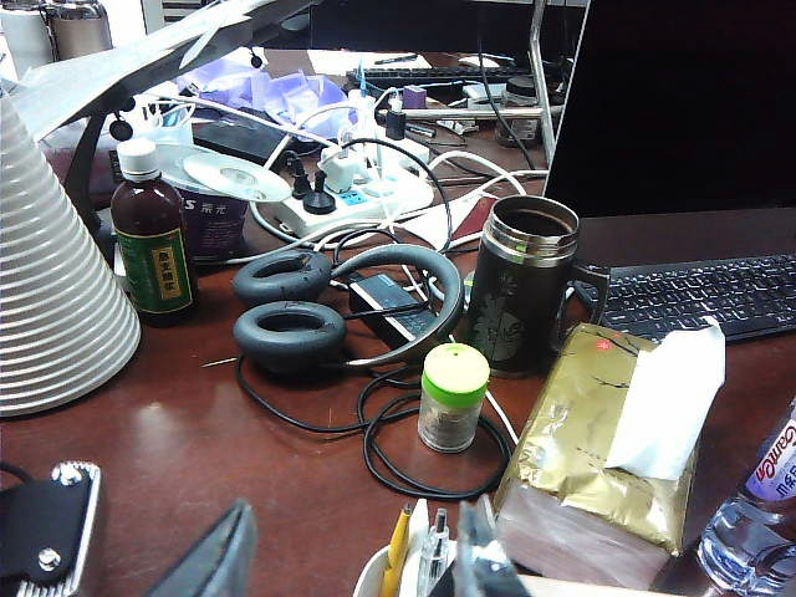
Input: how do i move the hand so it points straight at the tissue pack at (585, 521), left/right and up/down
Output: 11.1cm right, then 20.6cm down
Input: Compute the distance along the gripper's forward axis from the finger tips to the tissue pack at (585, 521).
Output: about 15.6cm
